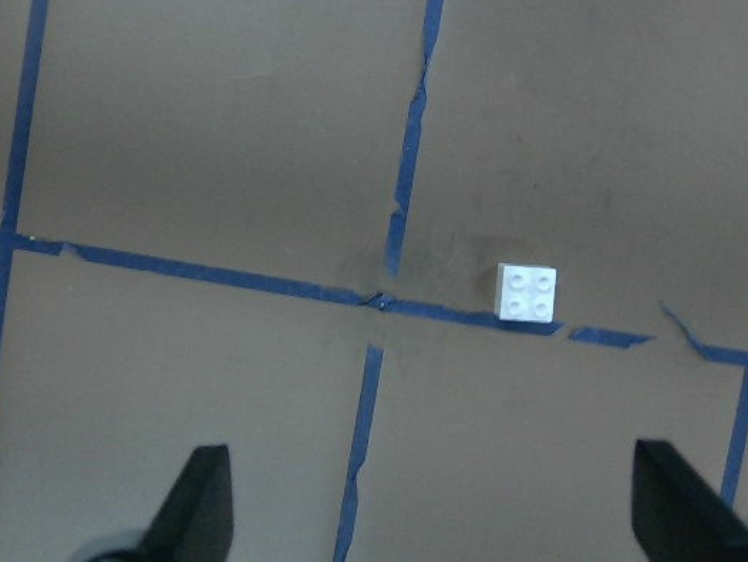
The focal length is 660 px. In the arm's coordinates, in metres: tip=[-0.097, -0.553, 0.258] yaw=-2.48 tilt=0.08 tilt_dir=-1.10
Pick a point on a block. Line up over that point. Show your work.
Block: pixel (526, 288)
Going straight down, the gripper lands at: (394, 299)
Error right in the image ≈ 0.079 m
Error up in the image ≈ 0.008 m
Image right, in the arm's axes = (cos(yaw), sin(yaw)) = (cos(-2.48), sin(-2.48)) = (-0.789, -0.614)
Image up, in the arm's axes = (-sin(yaw), cos(yaw)) = (0.614, -0.789)
Move = error right × image right + error up × image up = 0.079 × (-0.789, -0.614) + 0.008 × (0.614, -0.789) = (-0.057, -0.055) m
New position = tip + move = (-0.097, -0.553) + (-0.057, -0.055) = (-0.154, -0.608) m
Length of the move = √((-0.057)² + (-0.055)²) = 0.079 m
Lined up before the move (within 0.02 m)? 0.079 ≥ 0.02, so no
